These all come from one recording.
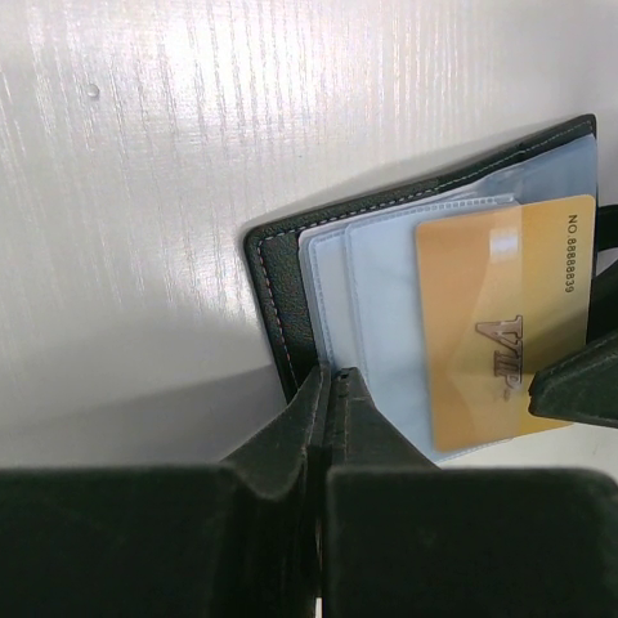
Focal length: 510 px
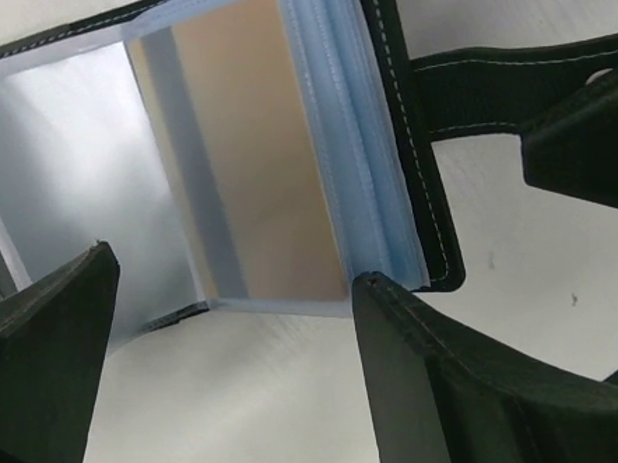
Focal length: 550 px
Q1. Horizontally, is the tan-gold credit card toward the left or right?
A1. left

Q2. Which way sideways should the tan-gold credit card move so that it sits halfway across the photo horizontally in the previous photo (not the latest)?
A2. left

